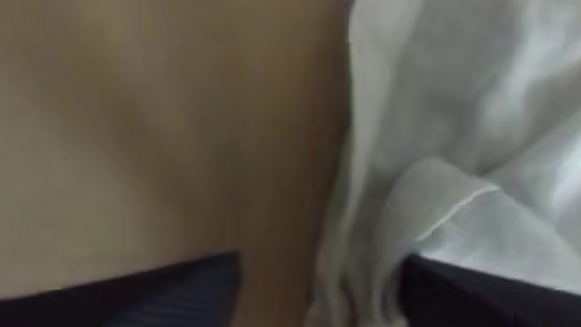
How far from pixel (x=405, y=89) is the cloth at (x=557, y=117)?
5.5 cm
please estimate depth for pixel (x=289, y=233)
13.4 cm
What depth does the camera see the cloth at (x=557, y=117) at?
12.9 cm
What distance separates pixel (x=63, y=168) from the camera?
11.3 cm
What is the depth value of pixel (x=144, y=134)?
12.0 cm
